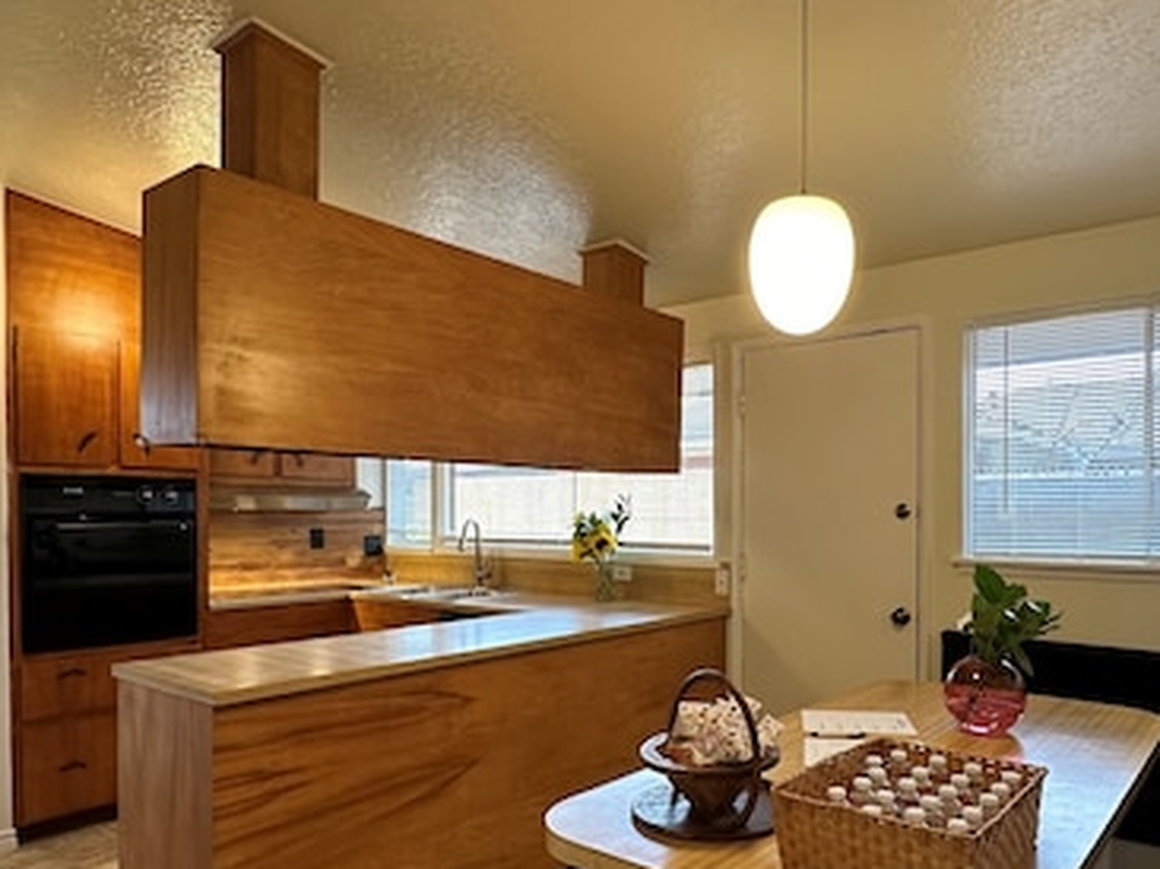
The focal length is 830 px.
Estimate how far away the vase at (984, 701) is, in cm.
200.4
